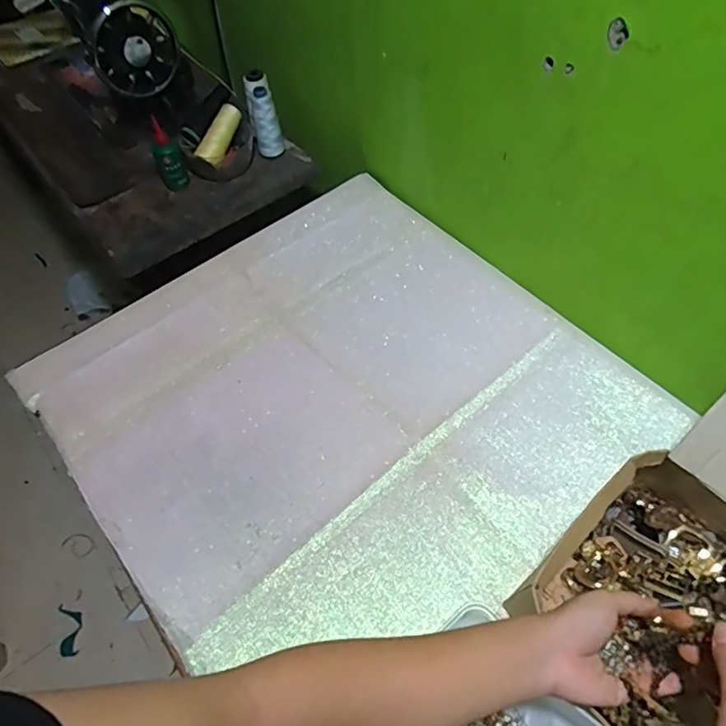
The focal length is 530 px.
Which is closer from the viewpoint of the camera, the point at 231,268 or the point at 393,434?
the point at 393,434

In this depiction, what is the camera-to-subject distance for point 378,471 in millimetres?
605

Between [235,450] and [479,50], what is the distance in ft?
1.785

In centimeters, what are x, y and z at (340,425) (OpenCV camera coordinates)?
(-2.8, 7.6, 64.4)

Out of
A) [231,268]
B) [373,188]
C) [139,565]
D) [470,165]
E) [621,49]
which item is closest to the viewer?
[621,49]

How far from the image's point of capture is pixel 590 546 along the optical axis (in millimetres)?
523

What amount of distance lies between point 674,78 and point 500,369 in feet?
1.141

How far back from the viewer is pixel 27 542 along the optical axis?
4.339 ft

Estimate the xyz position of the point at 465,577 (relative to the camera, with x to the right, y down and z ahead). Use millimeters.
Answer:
(104, 218, 537)

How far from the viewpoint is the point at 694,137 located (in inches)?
17.96

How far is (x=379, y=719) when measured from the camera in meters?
0.328

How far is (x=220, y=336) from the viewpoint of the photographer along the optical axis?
2.390ft

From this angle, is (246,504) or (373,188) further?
(373,188)

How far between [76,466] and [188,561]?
19.5 centimetres

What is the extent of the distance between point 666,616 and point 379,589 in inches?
10.08

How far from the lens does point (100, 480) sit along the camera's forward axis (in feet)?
2.015

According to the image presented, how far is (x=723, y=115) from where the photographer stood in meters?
0.431

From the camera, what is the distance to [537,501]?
57.9cm

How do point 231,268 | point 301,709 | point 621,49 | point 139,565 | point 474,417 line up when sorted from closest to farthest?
point 301,709
point 621,49
point 139,565
point 474,417
point 231,268

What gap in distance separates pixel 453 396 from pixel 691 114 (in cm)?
36.5

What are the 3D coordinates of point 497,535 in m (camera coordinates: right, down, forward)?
(0.143, 0.183, 0.560)

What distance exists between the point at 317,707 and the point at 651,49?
0.567 m

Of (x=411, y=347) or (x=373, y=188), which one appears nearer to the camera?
(x=411, y=347)
